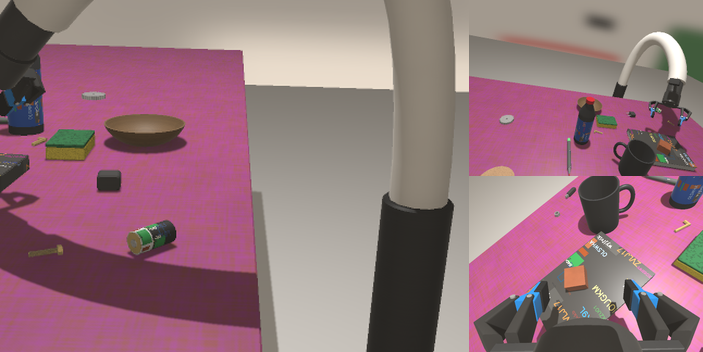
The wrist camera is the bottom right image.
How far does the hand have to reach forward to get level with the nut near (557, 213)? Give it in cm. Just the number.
30.3
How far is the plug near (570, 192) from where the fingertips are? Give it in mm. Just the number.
388
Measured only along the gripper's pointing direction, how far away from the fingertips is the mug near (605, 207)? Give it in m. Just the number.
0.146
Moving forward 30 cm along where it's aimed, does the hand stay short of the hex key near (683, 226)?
no
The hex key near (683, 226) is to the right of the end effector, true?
yes
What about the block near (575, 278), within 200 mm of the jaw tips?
yes
